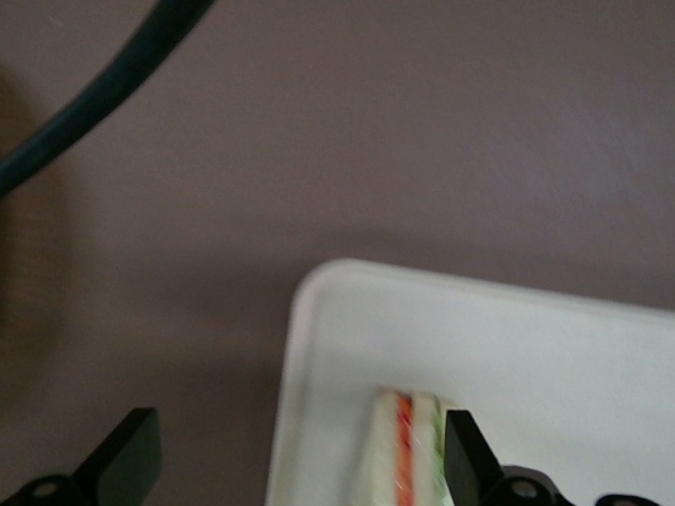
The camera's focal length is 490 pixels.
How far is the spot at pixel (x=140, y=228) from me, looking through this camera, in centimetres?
31.2 cm
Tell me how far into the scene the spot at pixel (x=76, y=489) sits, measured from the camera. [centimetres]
10.7 cm
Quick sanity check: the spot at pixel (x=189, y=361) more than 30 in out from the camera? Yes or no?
No
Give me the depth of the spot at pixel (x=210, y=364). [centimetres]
30.9 cm
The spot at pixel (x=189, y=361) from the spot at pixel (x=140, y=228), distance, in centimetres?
9.1 cm
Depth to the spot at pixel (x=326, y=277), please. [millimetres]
283 mm
